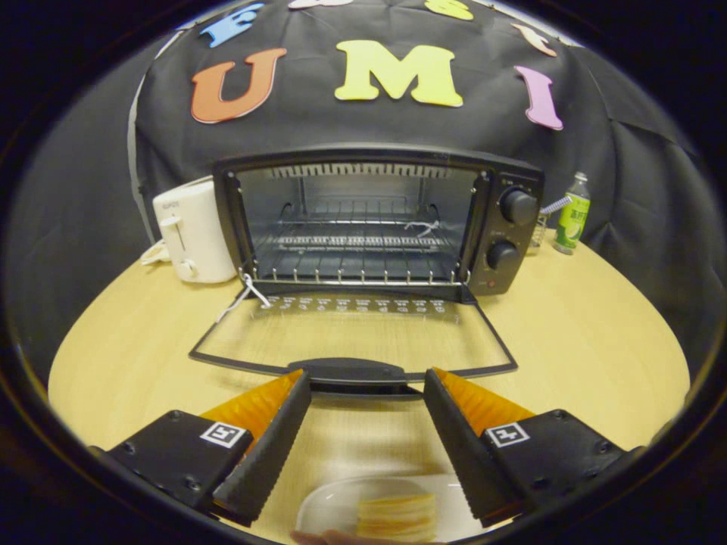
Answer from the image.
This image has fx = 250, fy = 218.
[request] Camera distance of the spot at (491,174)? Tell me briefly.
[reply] Its depth is about 17.7 centimetres.
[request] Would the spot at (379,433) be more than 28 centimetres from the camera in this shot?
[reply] No
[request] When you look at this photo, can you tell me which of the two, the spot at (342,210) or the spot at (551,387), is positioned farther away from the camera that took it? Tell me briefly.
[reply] The spot at (342,210), it's more distant.
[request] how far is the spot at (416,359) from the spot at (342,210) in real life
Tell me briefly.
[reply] About 30.3 centimetres apart.
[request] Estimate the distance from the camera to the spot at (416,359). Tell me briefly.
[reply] Somewhere near 19.6 centimetres.
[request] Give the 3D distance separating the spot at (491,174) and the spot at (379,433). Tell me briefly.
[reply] Just about 24.8 centimetres.
